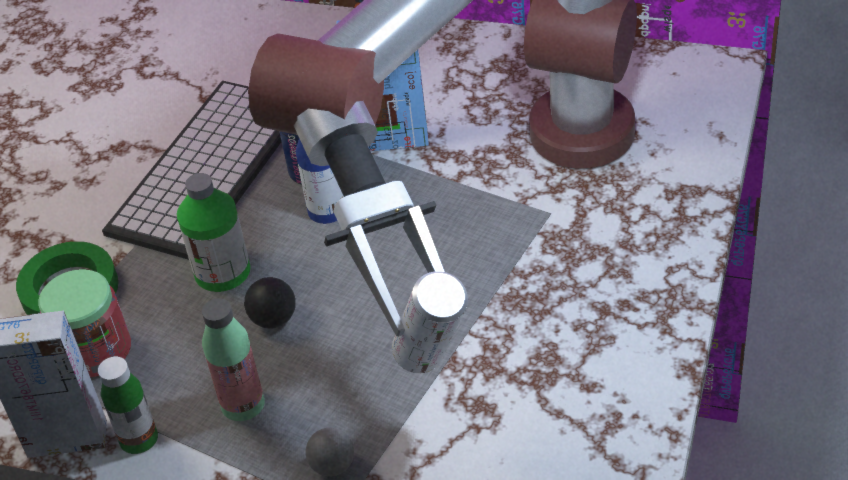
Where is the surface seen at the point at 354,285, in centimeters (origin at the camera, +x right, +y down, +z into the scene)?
(-8.1, 5.3, 172.2)

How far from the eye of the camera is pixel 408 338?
142.9cm

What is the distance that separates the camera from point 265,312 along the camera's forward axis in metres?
1.65

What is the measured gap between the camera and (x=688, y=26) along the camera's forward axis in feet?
6.45

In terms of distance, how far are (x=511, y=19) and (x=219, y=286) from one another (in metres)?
0.60

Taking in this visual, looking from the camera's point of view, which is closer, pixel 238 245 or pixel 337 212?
pixel 337 212

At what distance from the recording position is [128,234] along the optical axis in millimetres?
1795

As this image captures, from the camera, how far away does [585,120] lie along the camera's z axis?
1.80 meters

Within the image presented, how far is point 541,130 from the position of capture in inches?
72.15

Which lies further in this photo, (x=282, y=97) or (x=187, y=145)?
(x=187, y=145)

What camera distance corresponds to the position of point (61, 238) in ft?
5.98

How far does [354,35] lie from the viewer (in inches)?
60.01

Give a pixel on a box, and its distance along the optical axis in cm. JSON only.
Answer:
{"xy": [48, 386], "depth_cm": 150.8}

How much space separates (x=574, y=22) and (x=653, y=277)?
30.8cm

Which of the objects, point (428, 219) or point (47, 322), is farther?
point (428, 219)

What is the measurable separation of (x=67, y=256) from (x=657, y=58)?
0.81 meters

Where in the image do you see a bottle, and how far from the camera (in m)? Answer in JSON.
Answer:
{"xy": [126, 407], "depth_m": 1.523}

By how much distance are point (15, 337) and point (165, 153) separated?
1.585 ft

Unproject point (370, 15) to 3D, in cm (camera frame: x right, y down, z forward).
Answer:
(-5.6, -23.3, 153.5)
